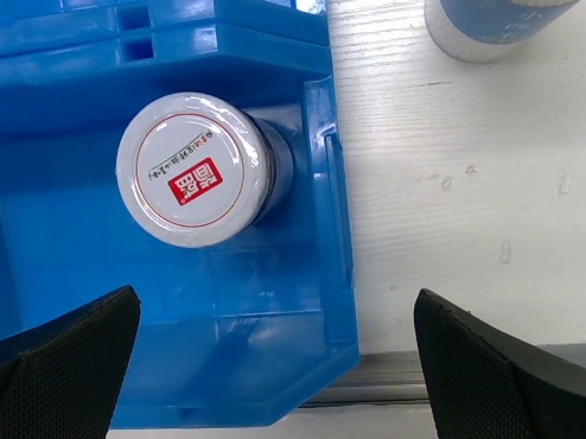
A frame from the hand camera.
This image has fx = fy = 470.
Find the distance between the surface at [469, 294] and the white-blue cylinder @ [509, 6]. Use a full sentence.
The white-blue cylinder @ [509, 6] lies at a distance from the surface at [469, 294] of about 16 cm.

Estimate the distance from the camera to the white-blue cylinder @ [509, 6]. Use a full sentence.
The camera's distance to the white-blue cylinder @ [509, 6] comes out to 17 cm.

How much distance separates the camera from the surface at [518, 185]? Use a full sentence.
By my estimate, the surface at [518, 185] is 26 cm from the camera.

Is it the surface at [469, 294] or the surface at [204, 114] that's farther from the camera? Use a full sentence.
As for the surface at [469, 294] and the surface at [204, 114], the farther away is the surface at [469, 294].

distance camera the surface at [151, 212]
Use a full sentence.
The surface at [151, 212] sits 19 cm from the camera.

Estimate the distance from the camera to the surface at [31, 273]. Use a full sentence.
Looking through the camera, the surface at [31, 273] is about 30 cm away.

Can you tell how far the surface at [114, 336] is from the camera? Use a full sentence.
By my estimate, the surface at [114, 336] is 13 cm from the camera.

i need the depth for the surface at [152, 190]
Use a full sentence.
The camera's distance to the surface at [152, 190] comes out to 19 cm.

